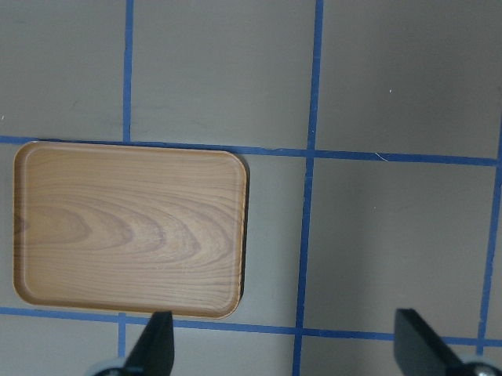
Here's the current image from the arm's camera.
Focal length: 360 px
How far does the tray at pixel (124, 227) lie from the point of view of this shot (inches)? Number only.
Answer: 19.4
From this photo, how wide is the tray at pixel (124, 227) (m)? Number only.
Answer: 0.313
